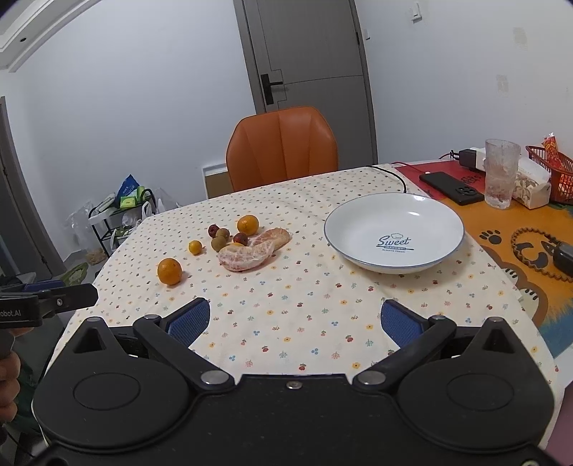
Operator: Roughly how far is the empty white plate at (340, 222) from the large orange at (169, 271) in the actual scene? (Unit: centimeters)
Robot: 28.4 centimeters
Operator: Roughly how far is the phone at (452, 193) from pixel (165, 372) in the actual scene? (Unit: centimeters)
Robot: 57.6 centimeters
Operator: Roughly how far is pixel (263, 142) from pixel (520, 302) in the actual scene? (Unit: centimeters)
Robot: 111.5 centimeters
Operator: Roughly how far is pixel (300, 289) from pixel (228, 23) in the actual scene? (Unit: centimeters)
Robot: 204.7 centimeters
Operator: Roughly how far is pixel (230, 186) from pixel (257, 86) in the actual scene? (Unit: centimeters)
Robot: 79.0 centimeters
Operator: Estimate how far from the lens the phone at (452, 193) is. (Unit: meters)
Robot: 0.485 meters
